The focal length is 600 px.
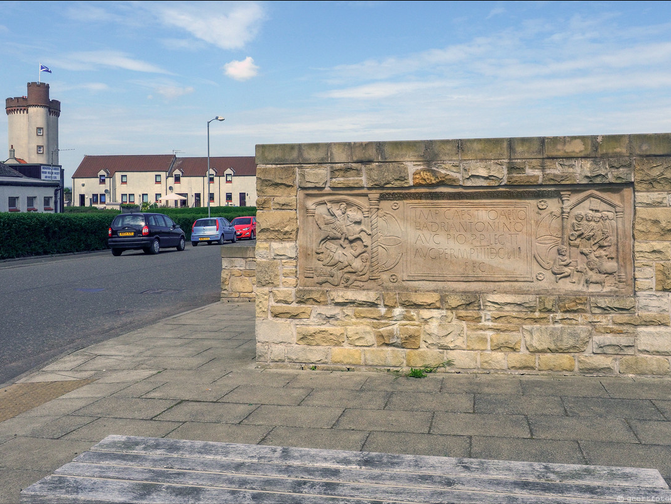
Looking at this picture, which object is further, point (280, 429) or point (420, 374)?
point (420, 374)

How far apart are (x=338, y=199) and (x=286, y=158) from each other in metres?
0.73

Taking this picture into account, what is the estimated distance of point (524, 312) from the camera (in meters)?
6.15

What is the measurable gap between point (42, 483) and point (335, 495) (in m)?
1.58

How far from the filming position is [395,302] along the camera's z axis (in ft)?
21.1

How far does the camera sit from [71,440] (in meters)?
4.42

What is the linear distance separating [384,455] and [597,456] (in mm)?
1460

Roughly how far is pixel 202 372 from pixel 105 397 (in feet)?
3.62

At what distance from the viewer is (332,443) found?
426 cm

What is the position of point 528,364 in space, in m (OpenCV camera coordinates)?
(1.97, 1.14, 6.13)

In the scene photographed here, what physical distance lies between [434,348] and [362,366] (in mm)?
785

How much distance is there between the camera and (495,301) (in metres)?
6.21

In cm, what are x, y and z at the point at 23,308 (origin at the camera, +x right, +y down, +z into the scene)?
(-571, 102, 1117)

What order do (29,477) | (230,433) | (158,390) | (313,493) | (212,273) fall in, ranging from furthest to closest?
(212,273) > (158,390) > (230,433) > (29,477) > (313,493)

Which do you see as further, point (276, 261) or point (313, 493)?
point (276, 261)

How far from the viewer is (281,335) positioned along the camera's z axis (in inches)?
262

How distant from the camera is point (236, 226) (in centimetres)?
3868

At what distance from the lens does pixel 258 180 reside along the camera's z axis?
6665mm

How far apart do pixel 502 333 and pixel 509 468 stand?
2.94 meters

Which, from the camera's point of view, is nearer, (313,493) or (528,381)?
(313,493)

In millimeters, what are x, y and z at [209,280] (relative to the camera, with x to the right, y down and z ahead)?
(-3344, 768, 16124)

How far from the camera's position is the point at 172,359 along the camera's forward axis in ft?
23.0

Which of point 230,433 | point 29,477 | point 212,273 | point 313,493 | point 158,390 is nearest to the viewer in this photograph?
point 313,493
